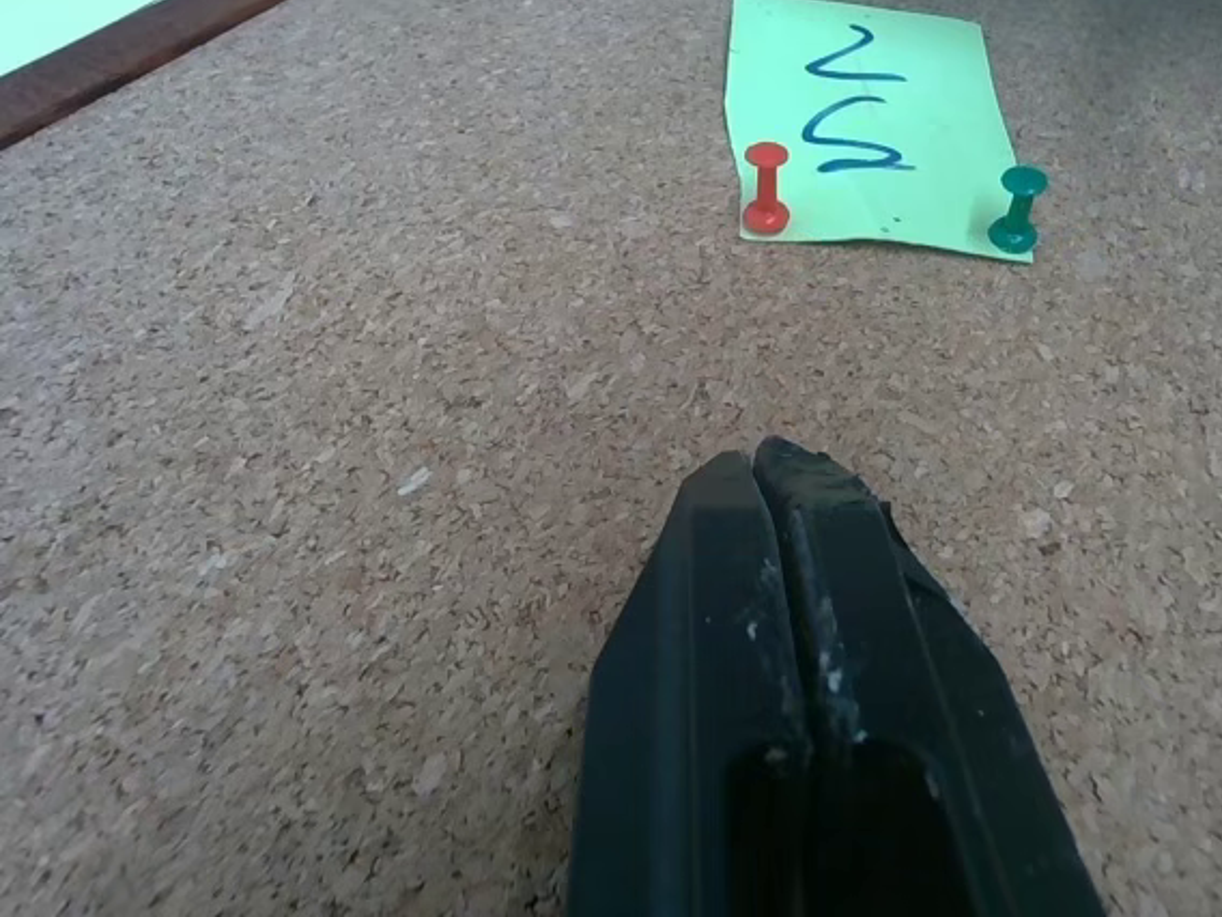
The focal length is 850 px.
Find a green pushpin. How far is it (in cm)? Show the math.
Pixel: (1016, 212)
Endpoints: (1009, 253), (1025, 166)
Apparent size = sqrt((1025 - 1009)^2 + (253 - 166)^2) = 88 px
True size ≈ 1.4 cm
Depth = focal length * true size / apparent size = 850 * 1.4 / 88 = 13.5 cm
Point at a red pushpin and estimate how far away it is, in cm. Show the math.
Pixel: (769, 188)
Endpoints: (765, 143), (765, 235)
Apparent size = 235 - 143 = 92 px
True size ≈ 1.5 cm
Depth = focal length * true size / apparent size = 850 * 1.5 / 92 = 13.9 cm
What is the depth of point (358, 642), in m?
0.092
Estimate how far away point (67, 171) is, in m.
0.144
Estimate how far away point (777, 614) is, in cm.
6.5
